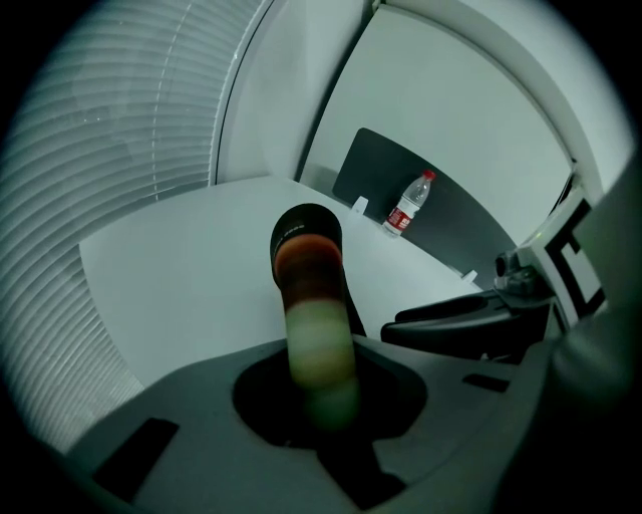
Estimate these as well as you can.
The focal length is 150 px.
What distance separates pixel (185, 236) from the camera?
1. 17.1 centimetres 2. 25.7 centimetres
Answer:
1
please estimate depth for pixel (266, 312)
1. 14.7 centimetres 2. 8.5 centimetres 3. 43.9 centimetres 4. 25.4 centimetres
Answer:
1
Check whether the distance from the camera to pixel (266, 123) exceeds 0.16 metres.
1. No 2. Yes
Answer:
2
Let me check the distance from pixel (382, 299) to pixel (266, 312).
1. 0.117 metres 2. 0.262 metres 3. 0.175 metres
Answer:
3
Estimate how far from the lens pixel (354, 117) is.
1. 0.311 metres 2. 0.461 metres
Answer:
2
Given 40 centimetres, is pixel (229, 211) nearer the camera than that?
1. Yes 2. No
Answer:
1
